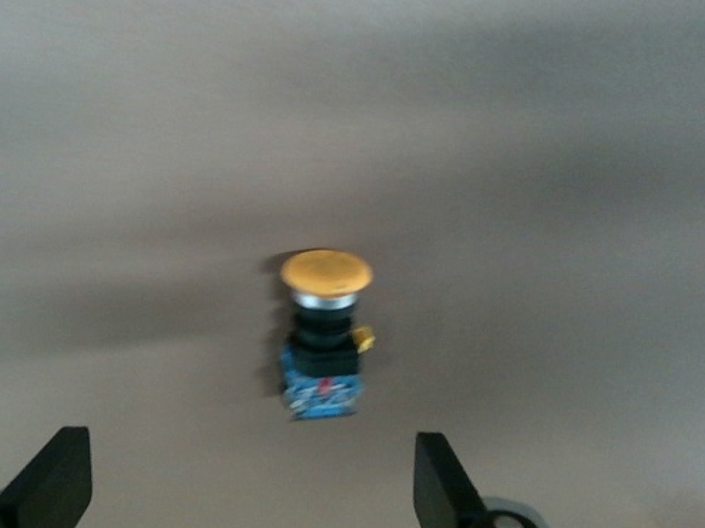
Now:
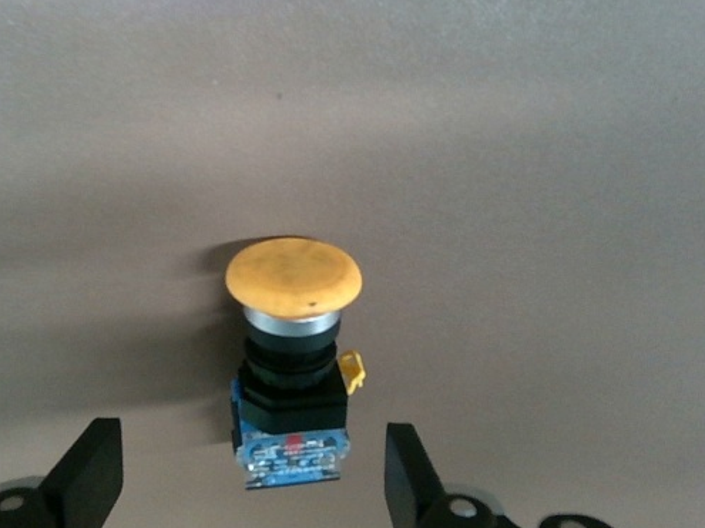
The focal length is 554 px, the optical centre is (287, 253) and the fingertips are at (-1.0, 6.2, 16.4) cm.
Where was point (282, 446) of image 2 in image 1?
[317, 387]
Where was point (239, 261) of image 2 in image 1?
[290, 263]
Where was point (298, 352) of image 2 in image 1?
[328, 320]
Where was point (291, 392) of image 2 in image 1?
[323, 348]
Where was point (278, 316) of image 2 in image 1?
[316, 295]
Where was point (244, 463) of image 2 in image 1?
[289, 401]
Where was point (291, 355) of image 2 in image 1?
[324, 322]
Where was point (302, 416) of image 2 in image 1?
[331, 365]
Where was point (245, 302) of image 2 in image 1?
[294, 287]
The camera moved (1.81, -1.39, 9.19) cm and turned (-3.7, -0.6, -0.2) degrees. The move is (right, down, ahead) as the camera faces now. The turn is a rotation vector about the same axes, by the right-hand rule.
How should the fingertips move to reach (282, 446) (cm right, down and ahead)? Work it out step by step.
Match in image 1: (317, 387)
Lens distortion: small
Without the rotation = (317, 387) rotated by (3.7, 0.6, 0.2) degrees = (322, 350)
Shift in y = 350 - 446 = -96 px
Pixels from centre = 350 - 253 = 97 px
Depth = (focal length · move down - pixels from centre · move ahead) / shift = (554 · (-1.39) - 97 · 9.19) / (-96) = (-770.06 - 891.43) / (-96) = -1661.49 / (-96) = 17.3 cm
Right of the camera = (x - centre x) · depth / focal length = (282 - 287) · 17.3 / 554 = -0.2 cm
Down from the camera = (y - centre y) · depth / focal length = (446 - 253) · 17.3 / 554 = 6.0 cm
Offset = (right, down, depth) - fingertips = (-0.2, 6.0, 17.3) - (-1.0, 6.2, 16.4) = (0.8, -0.2, 0.9) cm
Would closing now pinch that exact spot? maybe
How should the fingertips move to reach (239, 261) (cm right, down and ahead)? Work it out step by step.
Match in image 1: (290, 263)
Lens distortion: small
Without the rotation = (290, 263) rotated by (3.7, 0.6, 0.2) degrees = (296, 227)
Shift in x = 296 - 239 = 57 px
Pixels from centre = 296 - 287 = 9 px
Depth = (focal length · move right - pixels from centre · move ahead) / shift = (554 · 1.81 - 9 · 9.19) / 57 = (1002.74 - 82.71) / 57 = 920.03 / 57 = 16.1 cm
Right of the camera = (x - centre x) · depth / focal length = (239 - 287) · 16.1 / 554 = -1.4 cm
Down from the camera = (y - centre y) · depth / focal length = (261 - 253) · 16.1 / 554 = 0.2 cm
Offset = (right, down, depth) - fingertips = (-1.4, 0.2, 16.1) - (-1.0, 6.2, 16.4) = (-0.4, -6.0, -0.3) cm
Would closing now pinch that exact spot? no
